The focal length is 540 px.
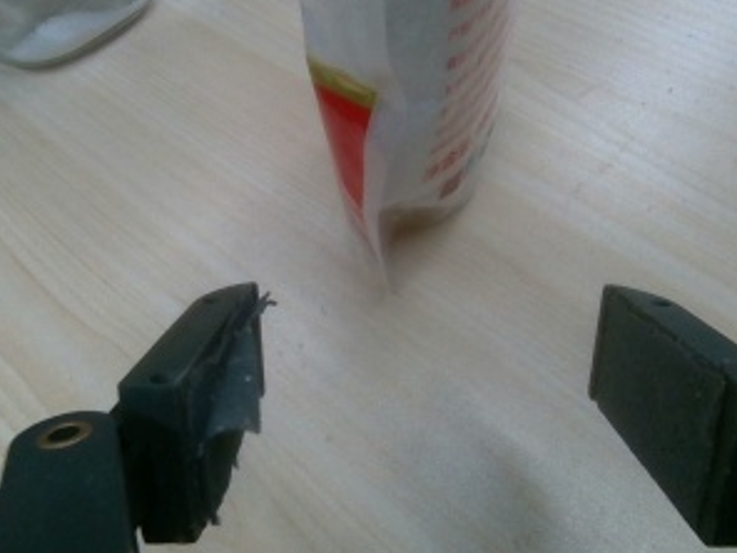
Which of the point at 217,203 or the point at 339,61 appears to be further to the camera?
the point at 217,203

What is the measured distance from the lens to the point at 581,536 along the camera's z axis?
4.91 inches

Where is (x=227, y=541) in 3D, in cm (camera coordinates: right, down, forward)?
(-3.3, 6.2, 12.6)

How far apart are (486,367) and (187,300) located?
89mm

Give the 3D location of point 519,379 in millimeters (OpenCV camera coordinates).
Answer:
(41, 28, 146)

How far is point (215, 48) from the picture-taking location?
0.226 meters

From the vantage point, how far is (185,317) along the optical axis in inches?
3.27

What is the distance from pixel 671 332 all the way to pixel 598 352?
0.020m

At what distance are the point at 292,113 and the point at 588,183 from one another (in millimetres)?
109

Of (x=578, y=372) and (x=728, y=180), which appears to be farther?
(x=728, y=180)

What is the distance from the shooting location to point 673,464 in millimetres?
76

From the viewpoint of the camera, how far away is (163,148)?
19.5cm

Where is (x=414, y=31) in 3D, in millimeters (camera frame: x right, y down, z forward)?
(8, -44, 96)

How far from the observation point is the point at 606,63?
0.709ft

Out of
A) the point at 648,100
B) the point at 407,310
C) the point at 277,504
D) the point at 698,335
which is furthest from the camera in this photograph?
the point at 648,100

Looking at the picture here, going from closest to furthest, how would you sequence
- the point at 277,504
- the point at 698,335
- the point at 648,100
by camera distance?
the point at 698,335 < the point at 277,504 < the point at 648,100

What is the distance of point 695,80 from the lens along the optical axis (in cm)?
21.0

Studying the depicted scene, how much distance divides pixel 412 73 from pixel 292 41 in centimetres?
14.4

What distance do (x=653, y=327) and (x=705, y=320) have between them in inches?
3.60

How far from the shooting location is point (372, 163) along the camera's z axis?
12.0 cm

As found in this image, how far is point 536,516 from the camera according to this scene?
0.418ft

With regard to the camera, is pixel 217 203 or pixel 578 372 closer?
pixel 578 372

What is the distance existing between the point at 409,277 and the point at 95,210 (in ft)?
0.350
